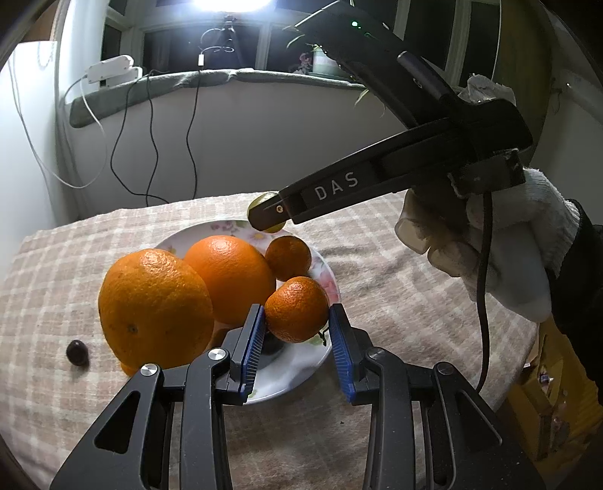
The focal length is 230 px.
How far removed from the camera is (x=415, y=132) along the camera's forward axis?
6.6 cm

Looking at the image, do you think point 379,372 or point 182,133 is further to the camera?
point 182,133

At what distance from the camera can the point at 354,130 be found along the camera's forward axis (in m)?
0.617

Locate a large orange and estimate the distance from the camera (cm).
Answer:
(229, 276), 14.4 cm

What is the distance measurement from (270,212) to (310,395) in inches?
5.28

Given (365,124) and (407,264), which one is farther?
(365,124)

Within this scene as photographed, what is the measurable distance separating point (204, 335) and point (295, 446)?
0.326ft

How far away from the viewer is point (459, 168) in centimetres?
6.8

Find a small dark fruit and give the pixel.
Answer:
(77, 352)

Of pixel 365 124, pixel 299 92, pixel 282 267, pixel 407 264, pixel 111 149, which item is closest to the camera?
pixel 282 267

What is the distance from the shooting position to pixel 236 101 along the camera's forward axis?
453 mm

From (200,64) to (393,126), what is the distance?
61.7 cm

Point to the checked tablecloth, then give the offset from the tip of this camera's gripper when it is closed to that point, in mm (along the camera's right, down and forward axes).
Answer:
(396, 302), offset (105, 19, 94)

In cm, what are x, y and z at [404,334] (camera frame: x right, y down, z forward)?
(10.2, 7.9, 19.5)

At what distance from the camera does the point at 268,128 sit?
53.1 centimetres

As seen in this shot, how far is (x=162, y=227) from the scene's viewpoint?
262 millimetres

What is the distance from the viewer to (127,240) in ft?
0.767

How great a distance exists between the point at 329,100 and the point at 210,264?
1.915 ft

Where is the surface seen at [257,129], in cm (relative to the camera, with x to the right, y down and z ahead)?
(-10.1, -30.6, 52.1)

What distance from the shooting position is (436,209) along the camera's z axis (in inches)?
4.18
